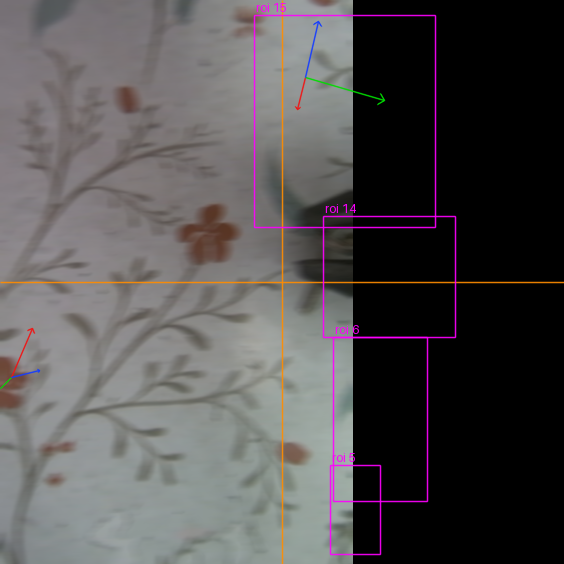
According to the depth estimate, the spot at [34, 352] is 0.090 meters from the camera.
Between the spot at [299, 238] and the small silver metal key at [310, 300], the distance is 0.021 meters.
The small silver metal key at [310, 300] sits 0.106 meters from the camera.
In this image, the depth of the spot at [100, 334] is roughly 0.093 meters.
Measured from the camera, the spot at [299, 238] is 0.102 meters away.
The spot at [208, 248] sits 0.096 meters from the camera.
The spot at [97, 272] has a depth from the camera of 0.090 meters.
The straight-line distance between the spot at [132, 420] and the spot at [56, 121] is 0.094 meters.
